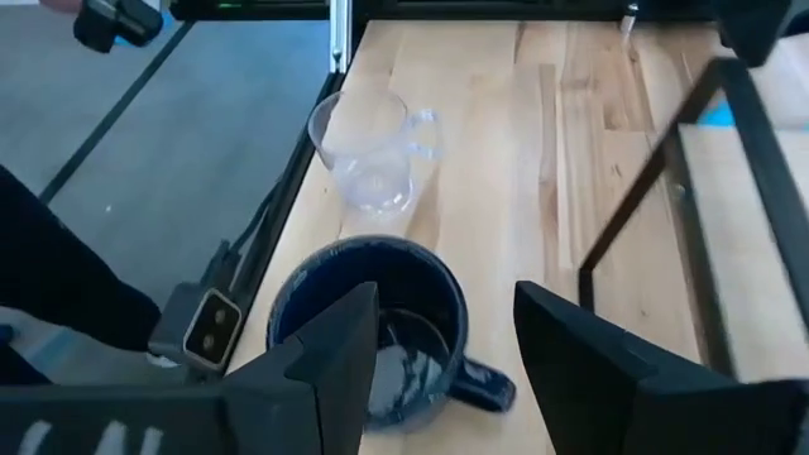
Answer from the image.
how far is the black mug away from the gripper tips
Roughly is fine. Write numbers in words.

Seventeen centimetres.

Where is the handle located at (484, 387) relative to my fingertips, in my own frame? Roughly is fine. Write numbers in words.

Right three centimetres, down nine centimetres, forward seven centimetres.

